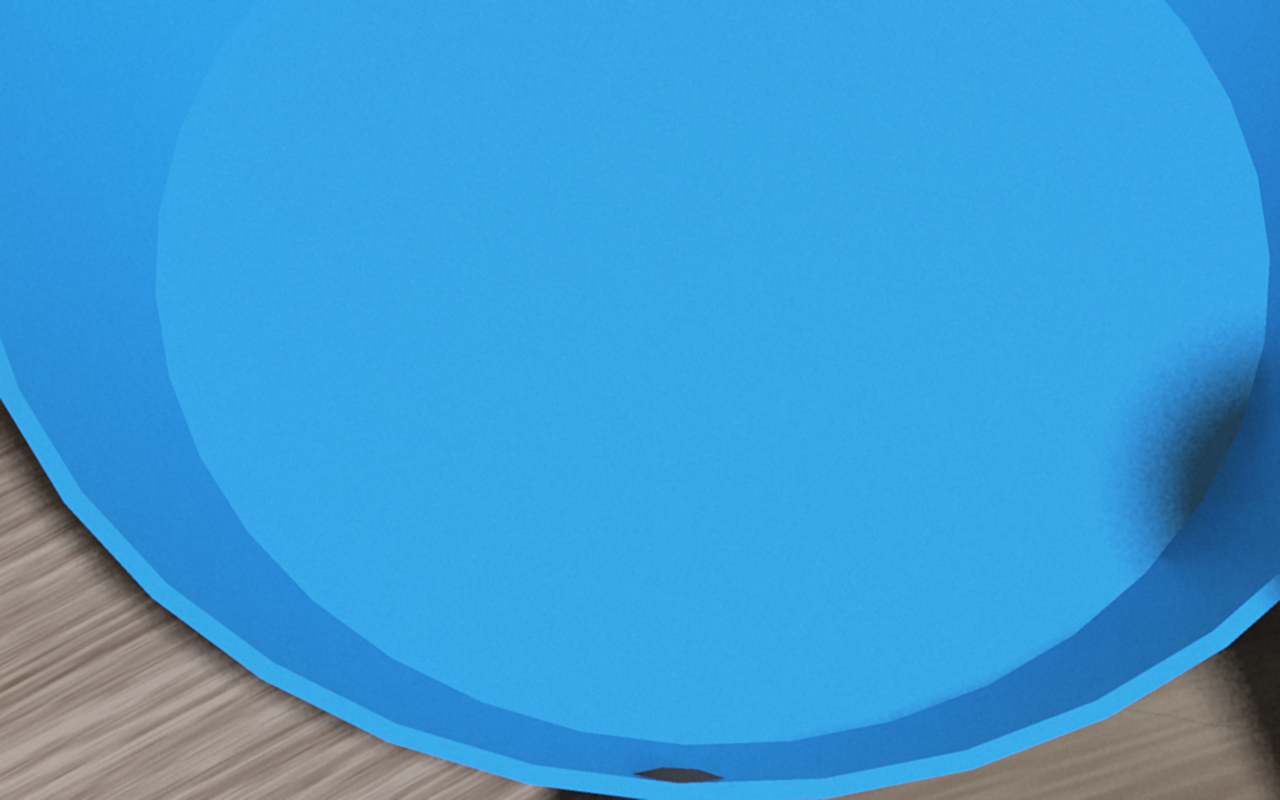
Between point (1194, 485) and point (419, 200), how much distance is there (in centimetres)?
13.7

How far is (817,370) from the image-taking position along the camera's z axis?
55.3cm

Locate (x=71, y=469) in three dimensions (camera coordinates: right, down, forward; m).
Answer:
(-0.084, 0.010, 0.499)

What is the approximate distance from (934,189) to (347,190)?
0.10m

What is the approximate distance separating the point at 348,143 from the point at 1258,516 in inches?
6.60

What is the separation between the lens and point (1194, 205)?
56.8 cm

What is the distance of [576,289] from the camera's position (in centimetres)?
56.1

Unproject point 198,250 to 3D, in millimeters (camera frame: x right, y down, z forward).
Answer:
(-74, -25, 565)

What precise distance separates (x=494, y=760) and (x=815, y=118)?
15.1 cm

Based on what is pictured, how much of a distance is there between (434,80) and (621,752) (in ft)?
0.45

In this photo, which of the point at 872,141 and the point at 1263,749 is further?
the point at 872,141

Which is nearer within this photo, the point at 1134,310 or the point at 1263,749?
the point at 1263,749

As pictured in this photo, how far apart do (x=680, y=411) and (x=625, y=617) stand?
1.50 inches

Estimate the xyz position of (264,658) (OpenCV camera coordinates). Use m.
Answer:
(-0.054, 0.037, 0.483)

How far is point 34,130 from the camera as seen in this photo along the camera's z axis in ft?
1.78

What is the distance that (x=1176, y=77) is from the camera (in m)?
0.58

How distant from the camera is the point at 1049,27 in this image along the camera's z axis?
1.924ft

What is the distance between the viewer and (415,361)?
1.818 ft

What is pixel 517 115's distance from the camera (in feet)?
1.90

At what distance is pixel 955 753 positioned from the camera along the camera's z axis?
475 mm
